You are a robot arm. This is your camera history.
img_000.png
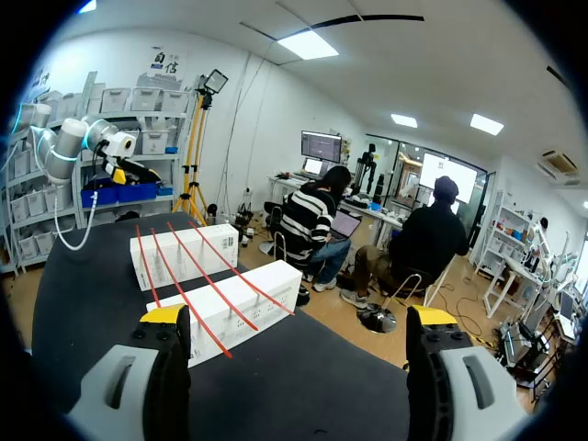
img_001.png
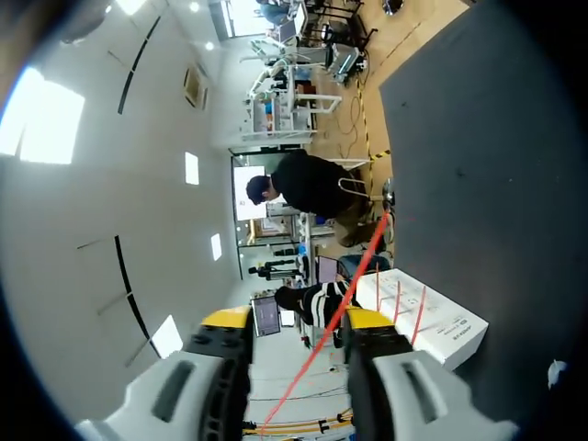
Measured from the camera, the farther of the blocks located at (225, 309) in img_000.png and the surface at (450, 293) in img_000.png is the surface at (450, 293) in img_000.png.
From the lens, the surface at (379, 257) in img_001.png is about 1.65m away.
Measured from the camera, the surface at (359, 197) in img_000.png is 1.92m away.
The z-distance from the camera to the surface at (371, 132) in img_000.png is 5.41m.
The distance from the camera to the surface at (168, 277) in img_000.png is 0.37m.
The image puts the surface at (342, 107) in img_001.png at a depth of 2.42m.
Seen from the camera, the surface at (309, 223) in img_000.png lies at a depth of 1.20m.
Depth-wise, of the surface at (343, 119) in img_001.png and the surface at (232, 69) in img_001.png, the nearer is the surface at (343, 119) in img_001.png.
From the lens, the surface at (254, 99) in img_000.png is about 2.47m away.
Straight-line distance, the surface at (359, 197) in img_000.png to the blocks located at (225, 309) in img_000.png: 1.88m.
